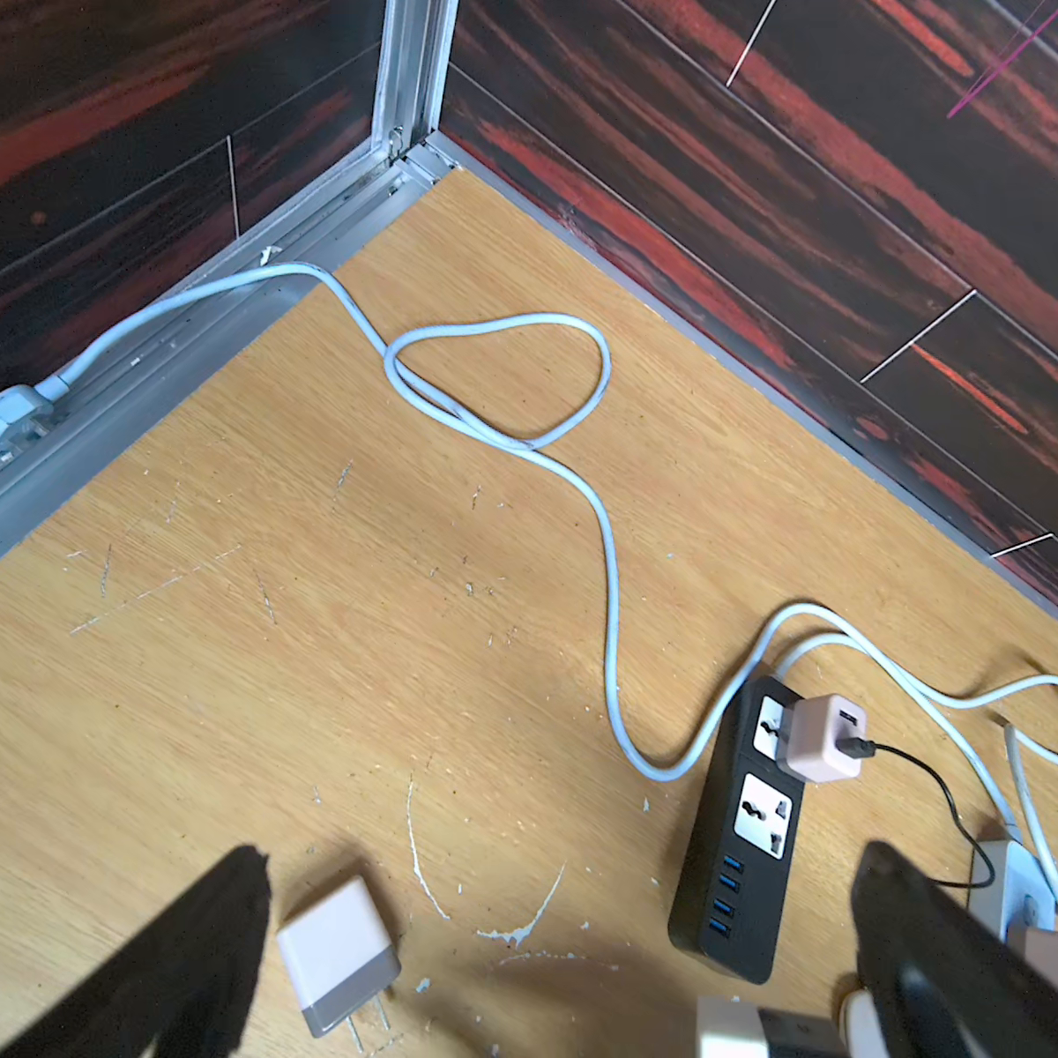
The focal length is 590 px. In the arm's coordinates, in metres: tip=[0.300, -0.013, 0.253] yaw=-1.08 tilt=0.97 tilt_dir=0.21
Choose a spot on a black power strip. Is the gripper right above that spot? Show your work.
Black power strip: pixel (706, 916)
Going straight down, the gripper lands at: (367, 852)
Gap right in the picture ≈ 0.175 m
Gap up in the picture ≈ -0.029 m
Picture right, in the arm's axes = (cos(yaw), sin(yaw)) = (cos(-1.08), sin(-1.08)) = (0.471, -0.882)
Picture up, in the arm's axes = (-sin(yaw), cos(yaw)) = (0.882, 0.471)
Move = gap right × picture right + gap up × picture up = 0.175 × (0.471, -0.882) + (-0.029) × (0.882, 0.471) = (0.057, -0.168) m
Target = tip + move = (0.300, -0.013) + (0.057, -0.168) = (0.357, -0.181) m
Distance to move = √(0.057² + (-0.168)²) = 0.177 m
Lined up (within 0.02 m)? 0.177 ≥ 0.02, so no
